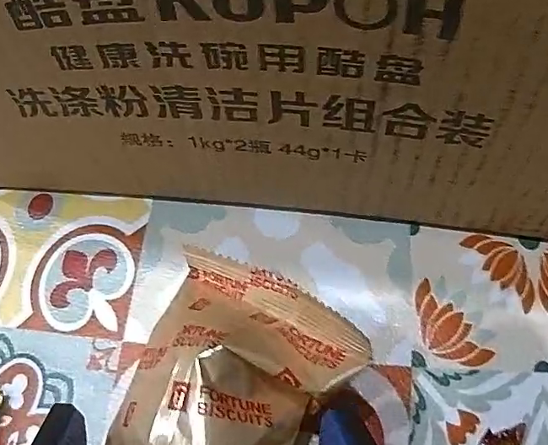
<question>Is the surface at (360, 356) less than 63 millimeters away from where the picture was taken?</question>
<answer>no</answer>
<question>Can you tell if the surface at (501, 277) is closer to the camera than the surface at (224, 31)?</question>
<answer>no</answer>
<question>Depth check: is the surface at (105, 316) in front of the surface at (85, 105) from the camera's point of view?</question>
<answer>no</answer>
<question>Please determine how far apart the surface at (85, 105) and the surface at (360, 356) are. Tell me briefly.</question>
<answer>The distance separating the surface at (85, 105) and the surface at (360, 356) is roughly 98 millimeters.</answer>
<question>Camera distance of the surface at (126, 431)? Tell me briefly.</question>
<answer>From where the picture was taken, the surface at (126, 431) is about 109 millimeters away.</answer>
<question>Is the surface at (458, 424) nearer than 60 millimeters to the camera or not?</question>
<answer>no</answer>
